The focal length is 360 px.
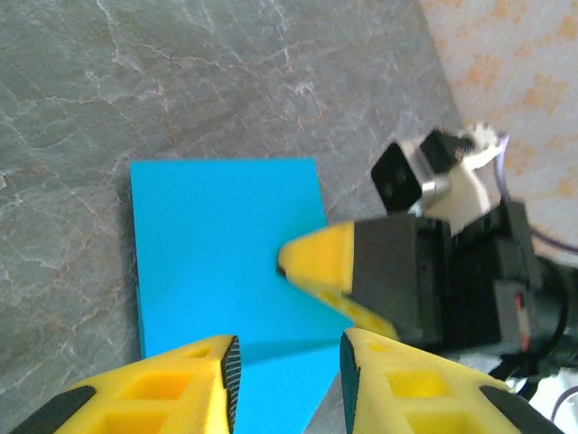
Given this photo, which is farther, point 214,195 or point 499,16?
point 499,16

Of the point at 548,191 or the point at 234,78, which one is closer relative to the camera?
the point at 234,78

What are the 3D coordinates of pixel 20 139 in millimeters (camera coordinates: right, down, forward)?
(-108, -32, 144)

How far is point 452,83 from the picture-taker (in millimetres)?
559

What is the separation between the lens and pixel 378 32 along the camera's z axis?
0.408 meters

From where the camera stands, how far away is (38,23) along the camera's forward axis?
0.159 metres

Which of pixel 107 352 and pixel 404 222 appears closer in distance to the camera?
pixel 107 352

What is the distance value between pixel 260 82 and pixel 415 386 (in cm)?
22.5

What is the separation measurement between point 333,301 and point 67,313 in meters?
0.111

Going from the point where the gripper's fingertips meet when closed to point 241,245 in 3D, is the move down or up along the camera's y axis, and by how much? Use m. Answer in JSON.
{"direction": "up", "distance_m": 0.022}

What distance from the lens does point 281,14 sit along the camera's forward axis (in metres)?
0.287

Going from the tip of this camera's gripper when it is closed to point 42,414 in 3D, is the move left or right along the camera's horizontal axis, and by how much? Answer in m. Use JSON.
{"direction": "left", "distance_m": 0.041}

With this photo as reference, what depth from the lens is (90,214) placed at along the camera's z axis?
0.155 metres

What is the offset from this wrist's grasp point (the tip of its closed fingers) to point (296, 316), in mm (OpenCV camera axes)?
(4, 11, 71)

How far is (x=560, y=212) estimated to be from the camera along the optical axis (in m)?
0.529

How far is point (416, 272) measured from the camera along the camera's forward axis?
0.160 metres

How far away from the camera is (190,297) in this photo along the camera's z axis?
0.507 ft

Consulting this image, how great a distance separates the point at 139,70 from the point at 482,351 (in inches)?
8.16

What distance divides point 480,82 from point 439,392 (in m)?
0.623

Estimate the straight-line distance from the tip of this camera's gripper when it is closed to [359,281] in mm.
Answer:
67

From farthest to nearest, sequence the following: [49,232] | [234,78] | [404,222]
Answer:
[234,78] > [404,222] > [49,232]

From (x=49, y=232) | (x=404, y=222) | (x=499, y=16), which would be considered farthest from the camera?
(x=499, y=16)

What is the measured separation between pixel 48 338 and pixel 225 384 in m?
0.095

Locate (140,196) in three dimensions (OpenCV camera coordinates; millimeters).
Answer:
(-65, -10, 160)

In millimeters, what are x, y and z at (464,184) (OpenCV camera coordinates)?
(100, -18, 196)

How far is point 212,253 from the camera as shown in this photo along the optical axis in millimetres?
163

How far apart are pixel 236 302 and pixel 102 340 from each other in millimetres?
57
